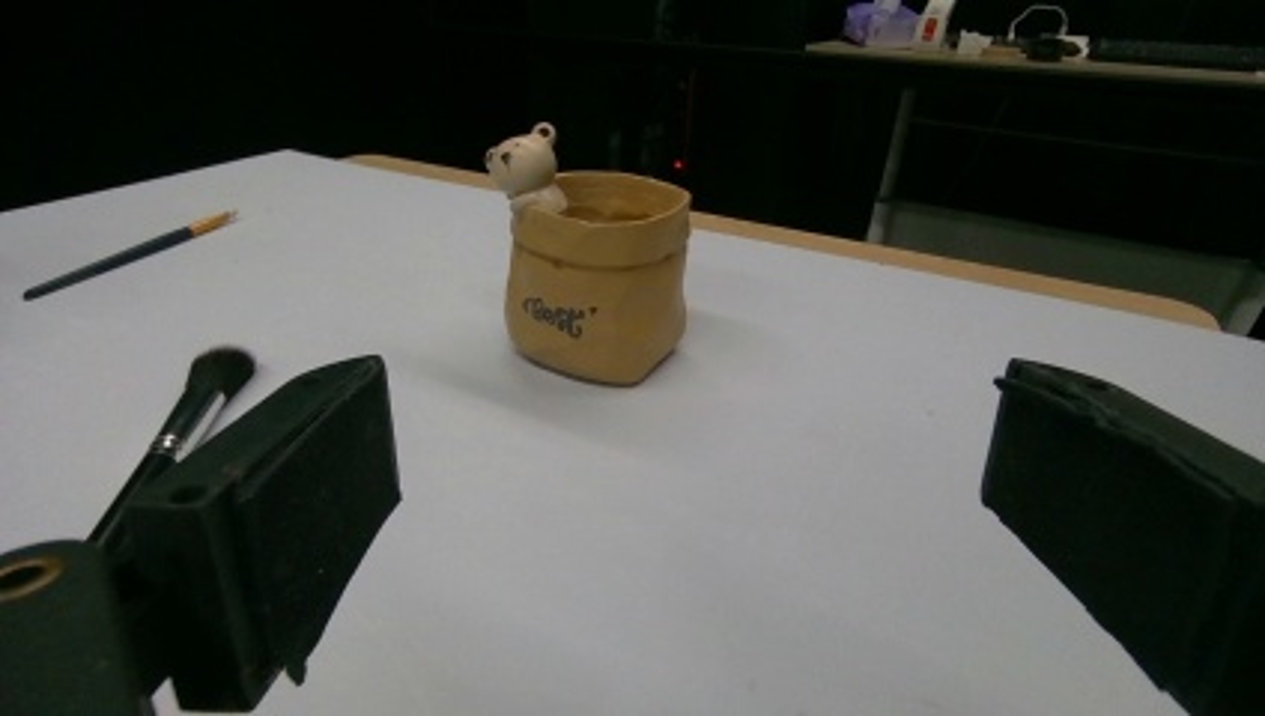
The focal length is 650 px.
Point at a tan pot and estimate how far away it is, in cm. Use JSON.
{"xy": [598, 281], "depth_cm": 26.7}
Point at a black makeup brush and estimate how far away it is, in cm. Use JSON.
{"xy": [186, 416], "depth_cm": 25.2}
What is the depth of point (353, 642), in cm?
18.0
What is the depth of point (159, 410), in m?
0.274
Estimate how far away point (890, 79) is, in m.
1.018
